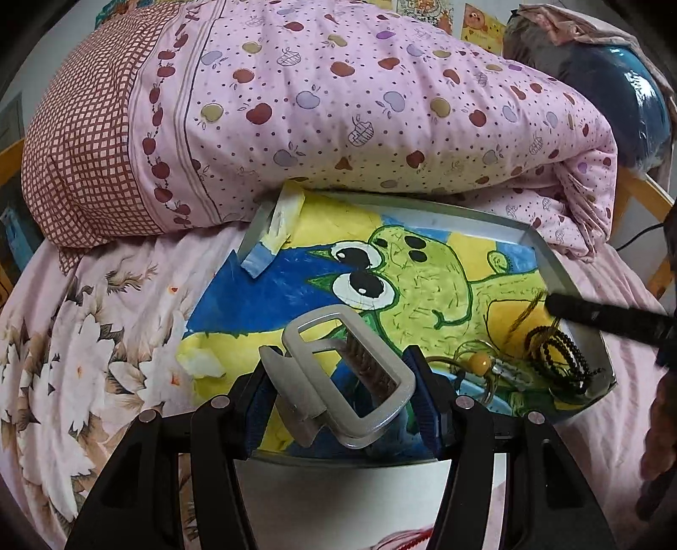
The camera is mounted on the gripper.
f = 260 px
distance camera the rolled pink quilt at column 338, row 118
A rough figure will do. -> The camera is 0.17 meters from the rolled pink quilt at column 338, row 118.
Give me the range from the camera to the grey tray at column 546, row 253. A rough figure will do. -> It's roughly 0.26 meters from the lens.
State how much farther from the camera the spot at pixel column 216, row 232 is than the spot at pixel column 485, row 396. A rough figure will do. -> 0.12 meters, approximately.
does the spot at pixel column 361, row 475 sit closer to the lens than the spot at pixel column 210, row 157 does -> yep
